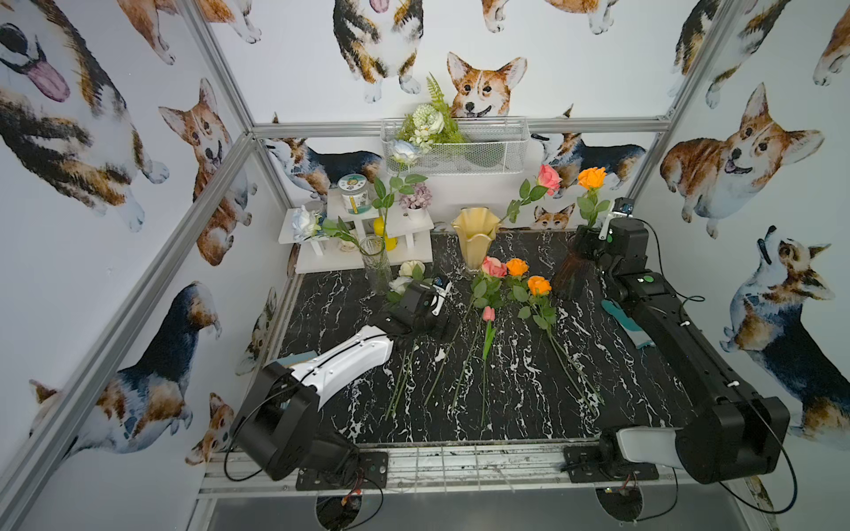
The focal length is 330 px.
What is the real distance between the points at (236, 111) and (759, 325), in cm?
135.6
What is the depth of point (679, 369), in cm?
48.2
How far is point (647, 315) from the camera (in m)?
0.533
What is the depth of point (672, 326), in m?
0.502
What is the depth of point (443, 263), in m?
1.158
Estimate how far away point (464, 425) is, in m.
0.815
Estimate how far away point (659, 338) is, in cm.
51.7
